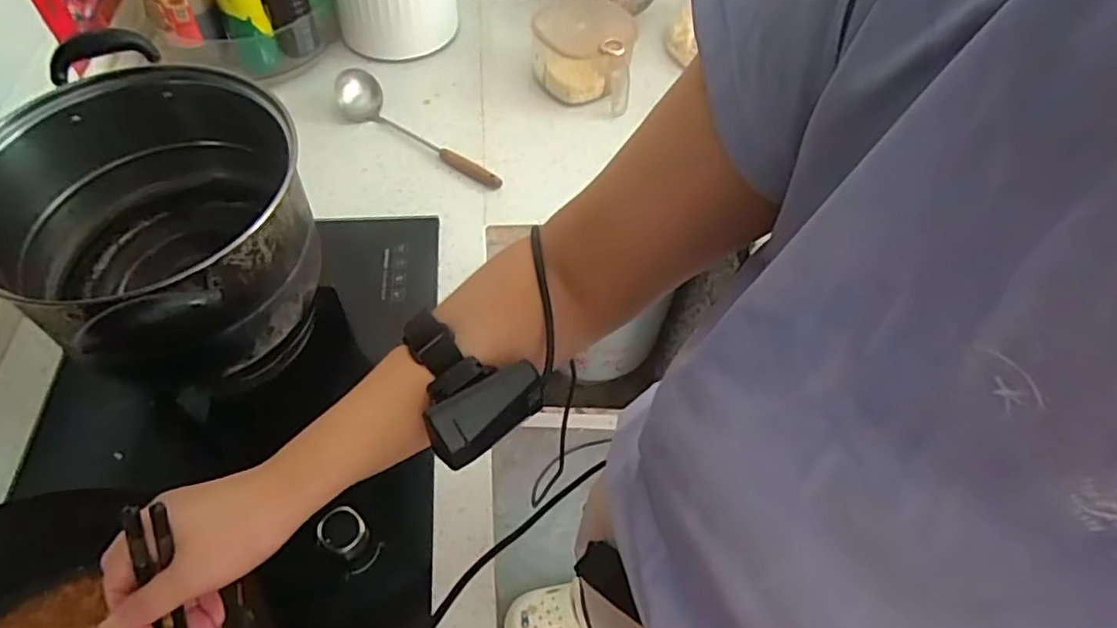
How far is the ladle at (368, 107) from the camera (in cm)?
87.3
